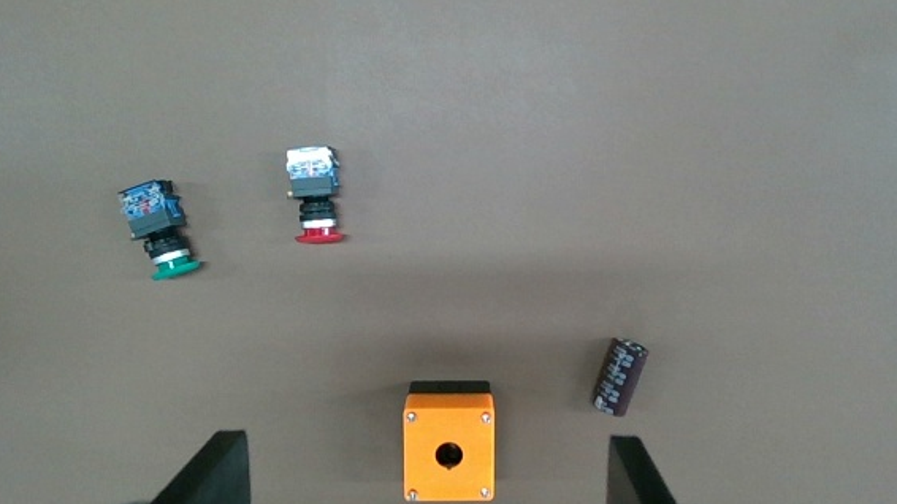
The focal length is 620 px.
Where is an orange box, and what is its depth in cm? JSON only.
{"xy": [449, 441], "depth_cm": 48.9}
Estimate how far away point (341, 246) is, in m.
0.528
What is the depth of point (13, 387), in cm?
53.2
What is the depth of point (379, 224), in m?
0.526
